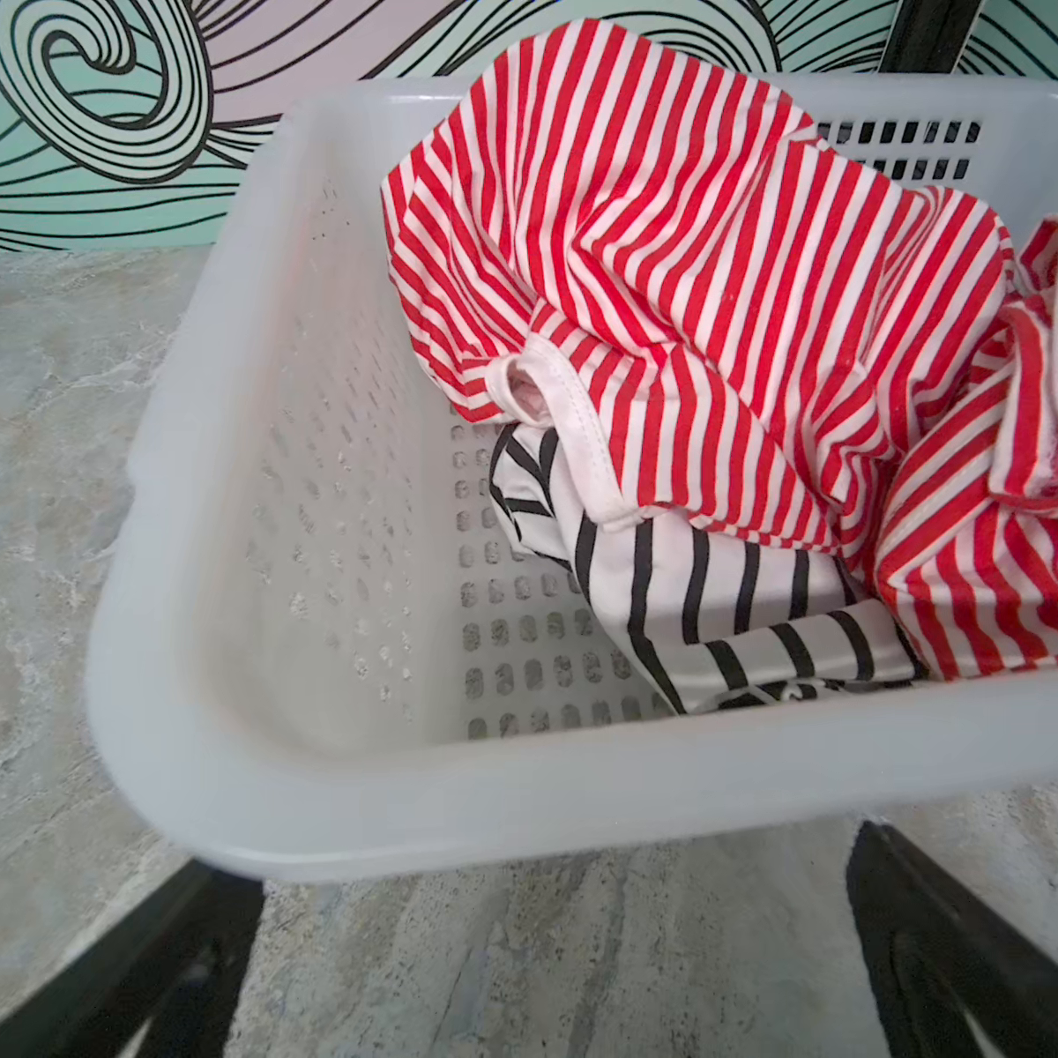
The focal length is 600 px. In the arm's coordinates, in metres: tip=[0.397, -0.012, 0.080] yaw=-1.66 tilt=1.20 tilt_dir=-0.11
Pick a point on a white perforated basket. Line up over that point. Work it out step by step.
White perforated basket: at (331, 644)
Where the gripper would land: (543, 860)
Gap right in the picture ≈ -0.045 m
Gap up in the picture ≈ 0.040 m
Picture right, in the arm's axes = (cos(yaw), sin(yaw)) = (cos(-1.66), sin(-1.66)) = (-0.089, -0.996)
Picture up, in the arm's axes = (-sin(yaw), cos(yaw)) = (0.996, -0.089)
Move = gap right × picture right + gap up × picture up = -0.045 × (-0.089, -0.996) + 0.040 × (0.996, -0.089) = (0.044, 0.041) m
Goal = tip + move = (0.397, -0.012) + (0.044, 0.041) = (0.441, 0.029) m
Length of the move = √(0.044² + 0.041²) = 0.060 m
Lined up already (within 0.02 m)? 0.060 ≥ 0.02, so no
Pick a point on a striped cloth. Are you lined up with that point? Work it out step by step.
Striped cloth: at (672, 600)
Where the gripper would land: (543, 860)
Gap right in the picture ≈ 0.039 m
Gap up in the picture ≈ 0.075 m
Picture right, in the arm's axes = (cos(yaw), sin(yaw)) = (cos(-1.66), sin(-1.66)) = (-0.089, -0.996)
Picture up, in the arm's axes = (-sin(yaw), cos(yaw)) = (0.996, -0.089)
Move = gap right × picture right + gap up × picture up = 0.039 × (-0.089, -0.996) + 0.075 × (0.996, -0.089) = (0.071, -0.046) m
Goal = tip + move = (0.397, -0.012) + (0.071, -0.046) = (0.468, -0.058) m
Length of the move = √(0.071² + (-0.046)²) = 0.085 m
Lined up (within 0.02 m)? 0.085 ≥ 0.02, so no
